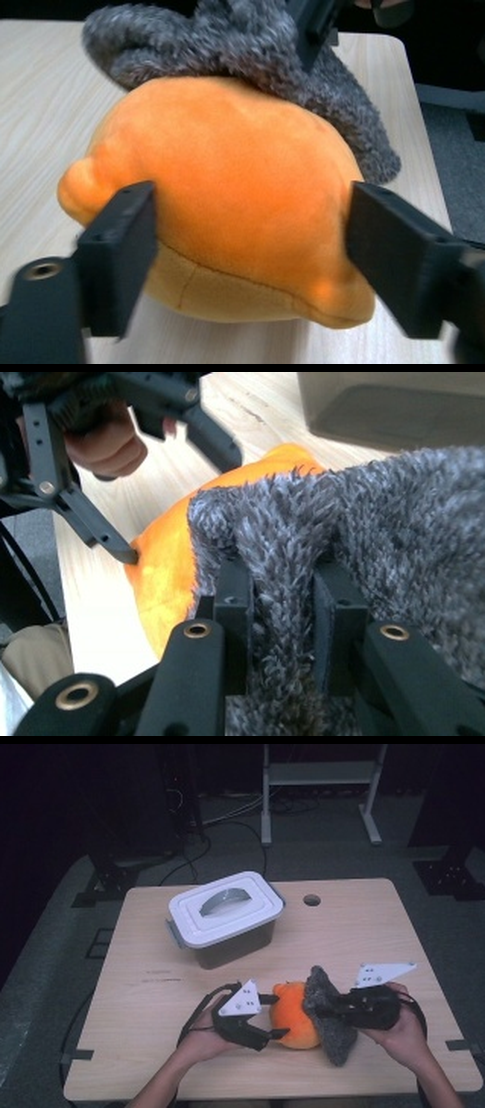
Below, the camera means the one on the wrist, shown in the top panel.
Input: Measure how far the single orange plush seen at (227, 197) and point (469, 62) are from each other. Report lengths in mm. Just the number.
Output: 1286
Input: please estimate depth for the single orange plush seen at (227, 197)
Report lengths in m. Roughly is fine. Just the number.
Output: 0.09
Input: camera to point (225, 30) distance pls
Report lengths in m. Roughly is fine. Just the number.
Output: 0.12
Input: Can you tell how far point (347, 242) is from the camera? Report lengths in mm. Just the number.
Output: 99
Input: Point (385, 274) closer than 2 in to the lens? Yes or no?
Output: No.
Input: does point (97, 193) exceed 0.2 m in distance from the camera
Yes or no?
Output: No.
